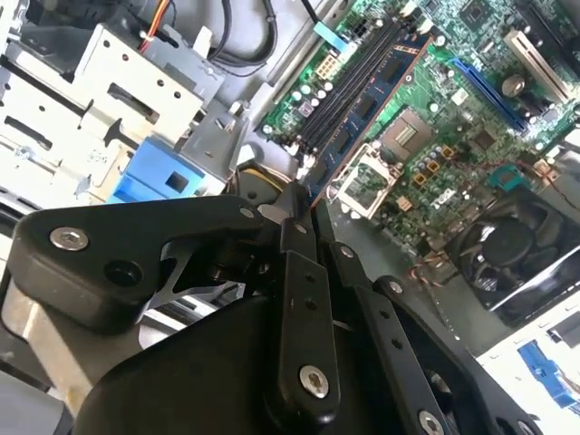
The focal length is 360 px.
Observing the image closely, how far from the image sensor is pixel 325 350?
7.0 centimetres

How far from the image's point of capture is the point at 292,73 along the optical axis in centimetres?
33.2

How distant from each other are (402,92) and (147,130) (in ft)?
0.781

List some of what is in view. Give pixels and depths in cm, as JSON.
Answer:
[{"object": "ram", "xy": [371, 103], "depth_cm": 14.3}]

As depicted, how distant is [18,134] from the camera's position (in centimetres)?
20.1

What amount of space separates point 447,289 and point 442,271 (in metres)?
0.022

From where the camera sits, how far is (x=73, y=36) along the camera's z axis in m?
0.205

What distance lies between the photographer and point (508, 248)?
0.301 metres

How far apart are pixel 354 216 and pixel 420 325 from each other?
0.268 meters

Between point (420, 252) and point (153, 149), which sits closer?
point (153, 149)

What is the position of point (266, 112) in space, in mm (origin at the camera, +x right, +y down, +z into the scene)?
(-22, -101, 347)

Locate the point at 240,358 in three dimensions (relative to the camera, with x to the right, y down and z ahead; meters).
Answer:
(-0.009, 0.027, 0.069)

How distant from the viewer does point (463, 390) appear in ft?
0.278

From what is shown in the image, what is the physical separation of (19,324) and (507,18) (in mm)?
385

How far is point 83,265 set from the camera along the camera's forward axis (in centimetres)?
6.6

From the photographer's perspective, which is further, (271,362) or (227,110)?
(227,110)

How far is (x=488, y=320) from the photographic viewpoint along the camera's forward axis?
0.983ft

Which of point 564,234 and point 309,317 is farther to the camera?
point 564,234
